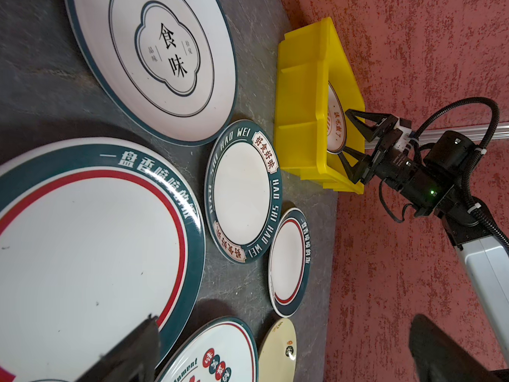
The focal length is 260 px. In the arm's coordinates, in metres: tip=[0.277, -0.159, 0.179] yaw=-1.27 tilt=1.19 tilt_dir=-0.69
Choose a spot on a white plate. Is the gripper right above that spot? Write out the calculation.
White plate: at (145, 11)
Going straight down, the gripper lands at: (49, 278)
Offset right in the image ~ 0.054 m
Offset up in the image ~ 0.202 m
Image right, in the arm's axes = (cos(yaw), sin(yaw)) = (cos(-1.27), sin(-1.27)) = (0.296, -0.955)
Image up, in the arm's axes = (-sin(yaw), cos(yaw)) = (0.955, 0.296)
Move = offset right * image right + offset up * image up = 0.054 * (0.296, -0.955) + 0.202 * (0.955, 0.296) = (0.209, 0.008) m
Target = tip + move = (0.277, -0.159) + (0.209, 0.008) = (0.486, -0.151) m
Distance to move = sqrt(0.209**2 + 0.008**2) = 0.209 m
Lined up (within 0.02 m)? 0.209 >= 0.02, so no
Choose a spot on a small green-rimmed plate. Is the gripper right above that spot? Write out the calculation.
Small green-rimmed plate: at (243, 183)
Going straight down, the gripper lands at: (49, 278)
Offset right in the image ~ 0.213 m
Offset up in the image ~ 0.071 m
Image right, in the arm's axes = (cos(yaw), sin(yaw)) = (cos(-1.27), sin(-1.27)) = (0.296, -0.955)
Image up, in the arm's axes = (-sin(yaw), cos(yaw)) = (0.955, 0.296)
Move = offset right * image right + offset up * image up = 0.213 * (0.296, -0.955) + 0.071 * (0.955, 0.296) = (0.131, -0.182) m
Target = tip + move = (0.277, -0.159) + (0.131, -0.182) = (0.408, -0.341) m
Distance to move = sqrt(0.131**2 + (-0.182)**2) = 0.224 m
Lined up (within 0.02 m)? 0.224 >= 0.02, so no
